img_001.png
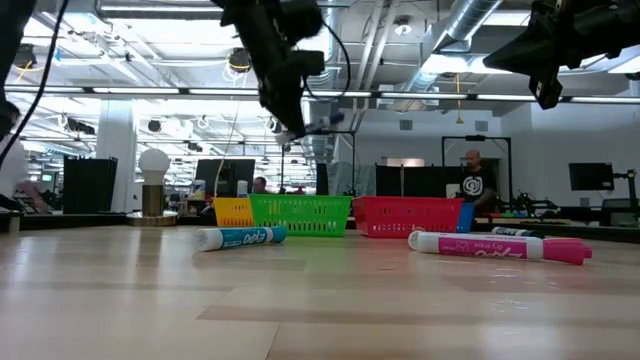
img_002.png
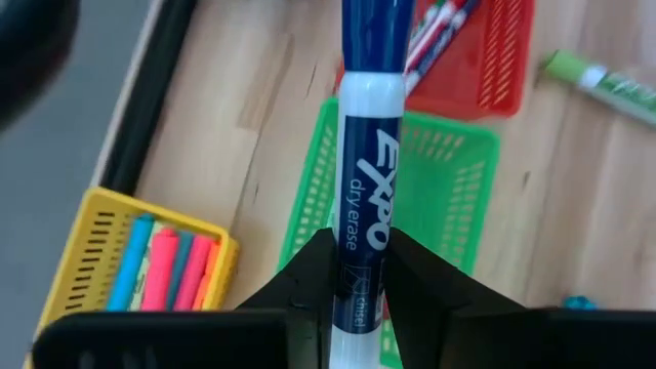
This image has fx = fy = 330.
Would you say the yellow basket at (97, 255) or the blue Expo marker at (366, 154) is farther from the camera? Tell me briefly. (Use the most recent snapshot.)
The farther one is the yellow basket.
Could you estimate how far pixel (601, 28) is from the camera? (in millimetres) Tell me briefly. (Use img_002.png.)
It's 253 millimetres away.
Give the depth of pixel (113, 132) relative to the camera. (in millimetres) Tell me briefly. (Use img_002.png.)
That's 291 millimetres.
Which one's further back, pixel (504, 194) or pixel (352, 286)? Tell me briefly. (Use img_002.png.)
Pixel (504, 194), it's more distant.
